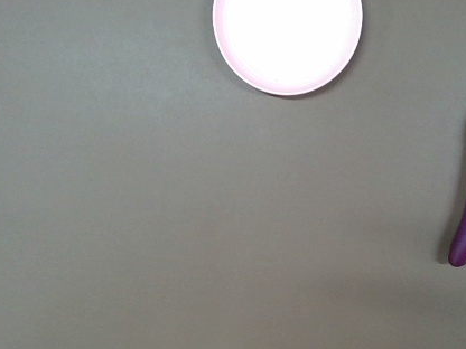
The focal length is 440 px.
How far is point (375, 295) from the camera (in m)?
0.668
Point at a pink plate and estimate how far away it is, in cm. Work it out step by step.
Position in the image: (287, 16)
Opposite edges: (214, 26), (361, 26)
Size in the image = 361 − 214 = 147 px
Real size ≈ 19.6 cm
Depth = focal length × real size ÷ size in the image = 440 × 19.6 ÷ 147 = 58.7 cm
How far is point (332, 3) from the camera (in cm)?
58.4
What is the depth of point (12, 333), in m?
0.692
